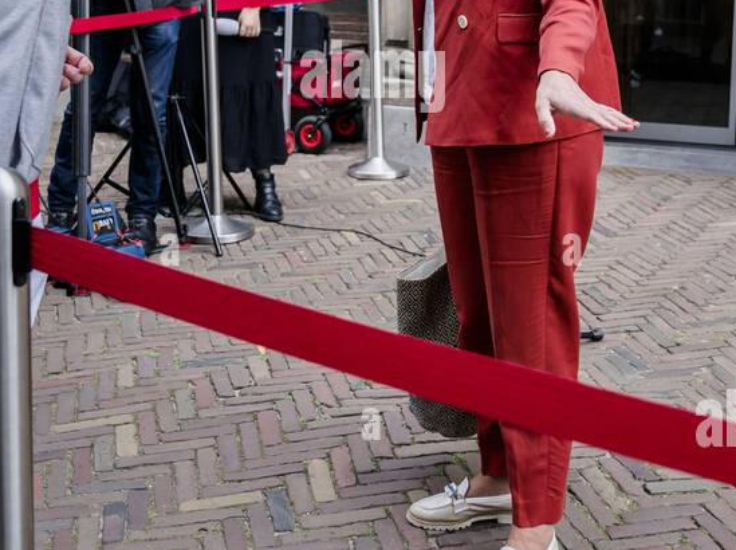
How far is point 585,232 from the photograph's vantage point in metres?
3.20

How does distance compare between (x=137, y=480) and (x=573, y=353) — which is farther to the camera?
(x=137, y=480)

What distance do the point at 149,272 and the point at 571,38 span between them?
1.18 meters

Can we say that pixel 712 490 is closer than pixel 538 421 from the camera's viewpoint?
No

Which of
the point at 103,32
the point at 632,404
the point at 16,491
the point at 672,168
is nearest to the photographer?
the point at 632,404

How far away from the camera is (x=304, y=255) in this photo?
21.6 feet

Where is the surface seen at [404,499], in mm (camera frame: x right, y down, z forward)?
(101, 619, 3865)

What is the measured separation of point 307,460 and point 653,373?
1438 millimetres

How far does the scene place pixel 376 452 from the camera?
4.19m

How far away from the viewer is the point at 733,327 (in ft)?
17.9

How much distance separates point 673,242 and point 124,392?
3301mm

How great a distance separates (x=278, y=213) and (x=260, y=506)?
11.9 feet

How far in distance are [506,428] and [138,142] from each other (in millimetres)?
3691

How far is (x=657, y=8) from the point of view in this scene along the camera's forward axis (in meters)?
9.77

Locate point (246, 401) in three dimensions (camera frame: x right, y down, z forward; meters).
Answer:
(-0.41, 0.42, 4.61)

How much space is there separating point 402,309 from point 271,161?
3.75 m

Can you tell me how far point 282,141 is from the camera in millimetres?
7271

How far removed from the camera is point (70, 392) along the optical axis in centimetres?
469

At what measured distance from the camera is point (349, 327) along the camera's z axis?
1876mm

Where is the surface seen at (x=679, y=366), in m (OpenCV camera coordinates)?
(1.12, 0.33, 4.97)

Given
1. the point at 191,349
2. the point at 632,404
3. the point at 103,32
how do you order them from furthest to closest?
the point at 103,32
the point at 191,349
the point at 632,404

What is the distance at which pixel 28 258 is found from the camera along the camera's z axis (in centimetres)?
201
